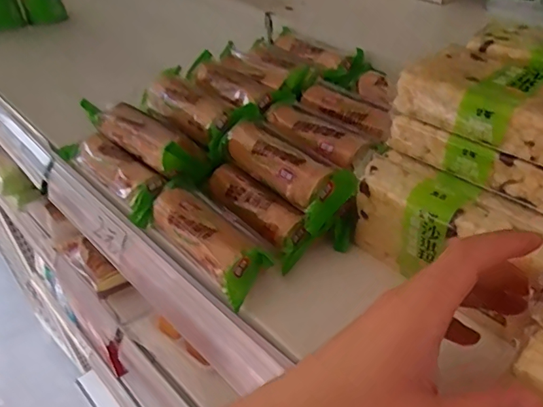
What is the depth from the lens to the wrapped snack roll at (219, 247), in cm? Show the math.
Opposite edges: (153, 201), (253, 284)
Physical size parallel to the image plane: about 10.2 cm
Size in the image = sqrt((253 - 153)^2 + (284 - 201)^2) = 130 px
Focal length: about 480 px
Distance from the camera = focal length * physical size / size in the image = 480 * 10.2 / 130 = 37.7 cm
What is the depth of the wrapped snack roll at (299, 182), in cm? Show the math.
Opposite edges: (238, 122), (354, 217)
Physical size parallel to the image plane: about 12.6 cm
Size in the image = sqrt((354 - 238)^2 + (217 - 122)^2) = 150 px
Distance from the camera = focal length * physical size / size in the image = 480 * 12.6 / 150 = 40.3 cm
